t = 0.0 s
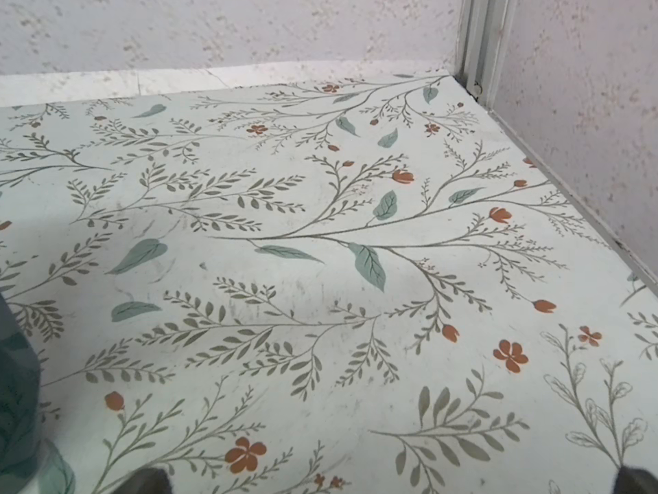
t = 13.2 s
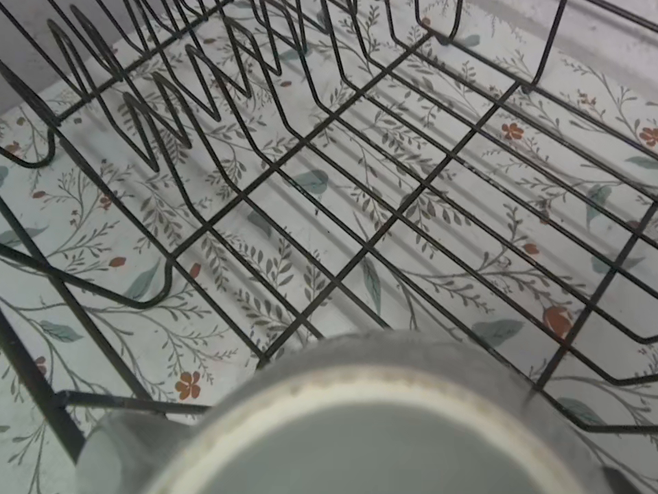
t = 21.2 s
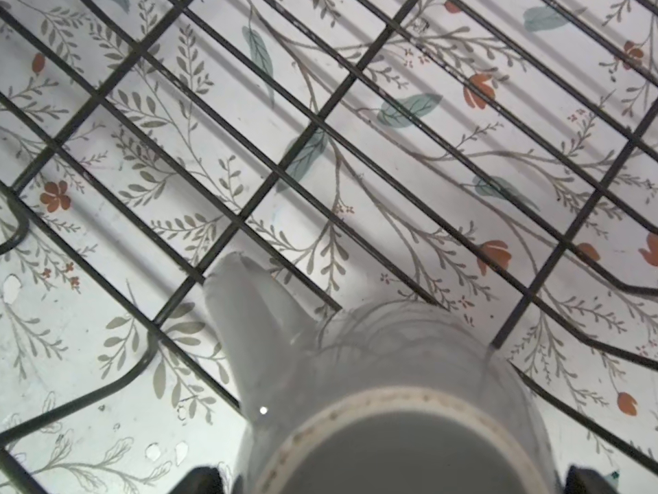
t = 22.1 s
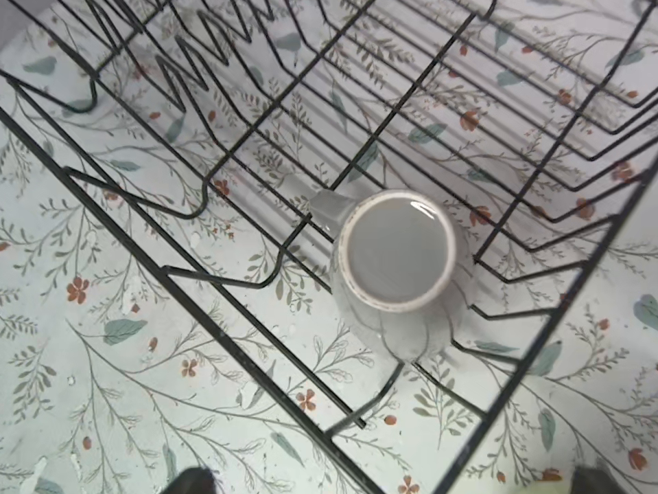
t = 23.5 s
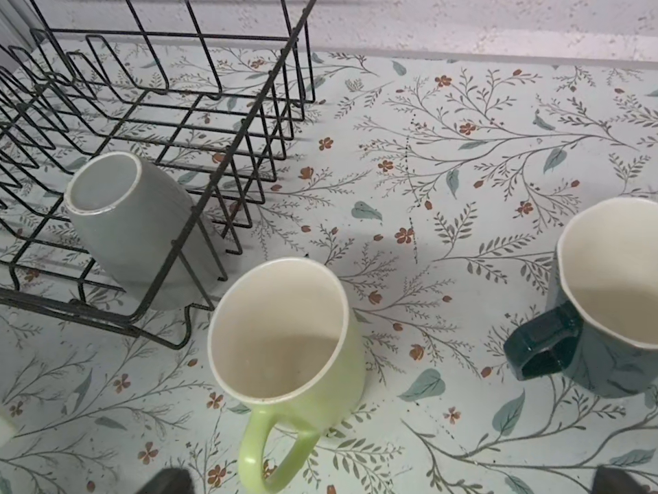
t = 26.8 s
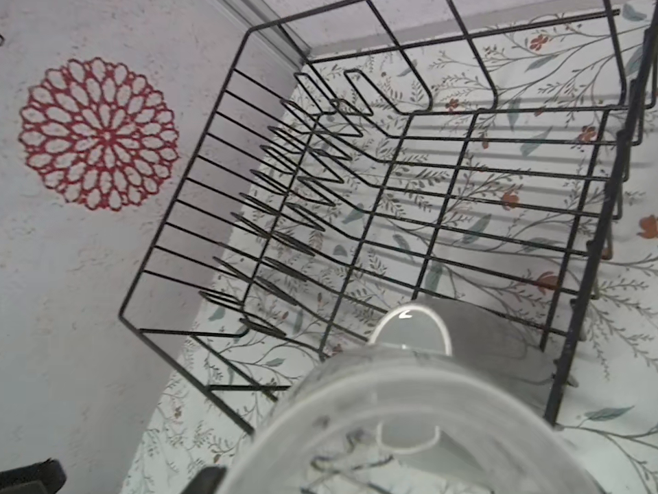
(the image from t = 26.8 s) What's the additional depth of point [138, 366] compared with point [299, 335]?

roughly 197 mm

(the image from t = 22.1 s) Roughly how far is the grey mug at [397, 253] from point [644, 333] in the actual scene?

roughly 200 mm

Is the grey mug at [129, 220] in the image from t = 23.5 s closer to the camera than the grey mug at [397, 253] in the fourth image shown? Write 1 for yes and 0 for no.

0

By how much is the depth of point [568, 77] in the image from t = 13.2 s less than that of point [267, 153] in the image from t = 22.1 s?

64 mm

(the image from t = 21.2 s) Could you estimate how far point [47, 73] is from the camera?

roughly 241 mm

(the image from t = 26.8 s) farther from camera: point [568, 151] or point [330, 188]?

point [330, 188]

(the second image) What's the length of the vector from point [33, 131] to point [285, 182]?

roughly 199 mm

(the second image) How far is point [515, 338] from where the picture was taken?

roughly 239 mm

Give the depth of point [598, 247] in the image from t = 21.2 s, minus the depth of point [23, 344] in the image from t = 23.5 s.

-255 mm

